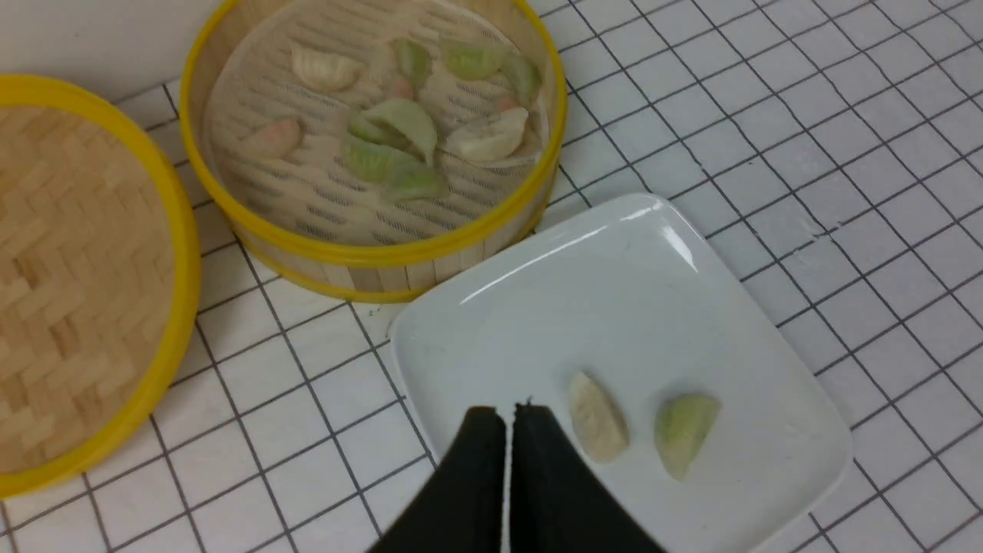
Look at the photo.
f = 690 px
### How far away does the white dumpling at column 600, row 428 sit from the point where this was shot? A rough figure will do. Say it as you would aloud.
Forty-two centimetres

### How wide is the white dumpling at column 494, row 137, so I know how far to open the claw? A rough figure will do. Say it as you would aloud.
Three centimetres

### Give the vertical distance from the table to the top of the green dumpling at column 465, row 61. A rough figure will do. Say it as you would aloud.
Five centimetres

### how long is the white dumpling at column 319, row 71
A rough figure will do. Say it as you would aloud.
Five centimetres

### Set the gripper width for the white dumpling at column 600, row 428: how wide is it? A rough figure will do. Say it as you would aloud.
Three centimetres

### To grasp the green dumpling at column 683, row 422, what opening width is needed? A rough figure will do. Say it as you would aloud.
Three centimetres

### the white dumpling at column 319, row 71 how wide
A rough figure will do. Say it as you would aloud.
Three centimetres

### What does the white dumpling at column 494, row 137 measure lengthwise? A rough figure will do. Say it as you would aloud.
Five centimetres

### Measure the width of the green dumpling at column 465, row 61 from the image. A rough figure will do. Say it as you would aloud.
Three centimetres

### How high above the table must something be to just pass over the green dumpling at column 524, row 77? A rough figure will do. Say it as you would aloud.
Five centimetres

